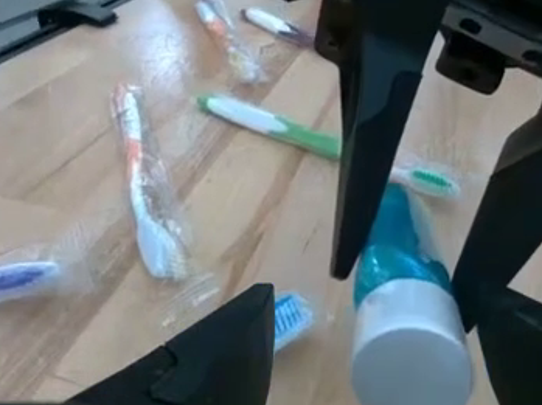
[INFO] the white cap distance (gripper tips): 21 millimeters
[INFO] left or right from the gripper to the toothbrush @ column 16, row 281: Left
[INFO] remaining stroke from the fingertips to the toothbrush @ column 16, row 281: 80 millimeters
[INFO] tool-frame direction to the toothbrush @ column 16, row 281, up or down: Down
